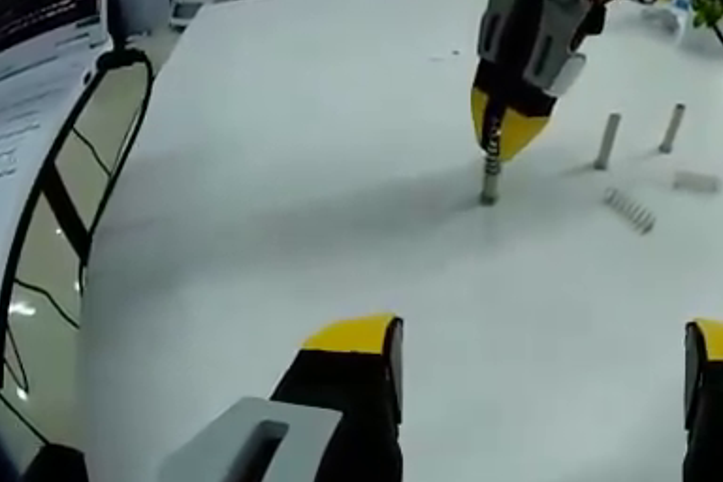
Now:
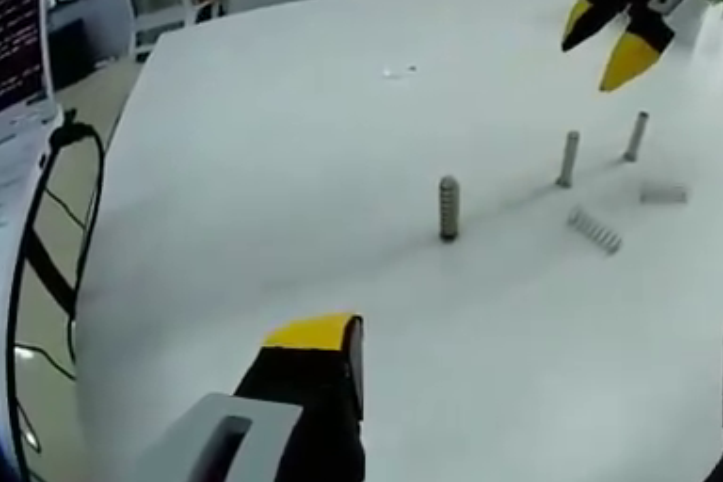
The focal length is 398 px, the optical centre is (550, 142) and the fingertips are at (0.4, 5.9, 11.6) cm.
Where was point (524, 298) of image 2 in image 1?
[559, 268]
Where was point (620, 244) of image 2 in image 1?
[654, 224]
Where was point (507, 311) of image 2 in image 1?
[542, 279]
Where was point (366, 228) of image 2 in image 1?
[405, 194]
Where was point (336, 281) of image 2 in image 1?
[371, 242]
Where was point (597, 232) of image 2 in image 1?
[633, 210]
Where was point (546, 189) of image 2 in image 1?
[584, 168]
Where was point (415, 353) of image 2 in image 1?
[448, 315]
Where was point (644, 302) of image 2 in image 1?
[676, 281]
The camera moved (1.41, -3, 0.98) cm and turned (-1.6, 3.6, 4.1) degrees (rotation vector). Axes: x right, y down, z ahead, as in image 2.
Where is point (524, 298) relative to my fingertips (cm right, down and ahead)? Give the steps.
Same point in image 1: (559, 268)
Lens distortion: too large to triangulate
Estimated depth ≈ 27.2 cm
Right of the camera ≈ -1.9 cm
Down from the camera ≈ 11.3 cm
Offset = (right, down, depth) − fingertips = (-1.9, 11.3, 27.2) − (0.4, 5.9, 11.6) = (-2.3, 5.4, 15.6) cm
Is that point where the fingertips would close? no
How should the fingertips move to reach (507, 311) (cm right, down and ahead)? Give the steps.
Same point in image 1: (542, 279)
Lens distortion: too large to triangulate
Estimated depth ≈ 26.1 cm
Right of the camera ≈ -3.0 cm
Down from the camera ≈ 11.9 cm
Offset = (right, down, depth) − fingertips = (-3.0, 11.9, 26.1) − (0.4, 5.9, 11.6) = (-3.4, 6.0, 14.5) cm
Is that point where the fingertips would close? no
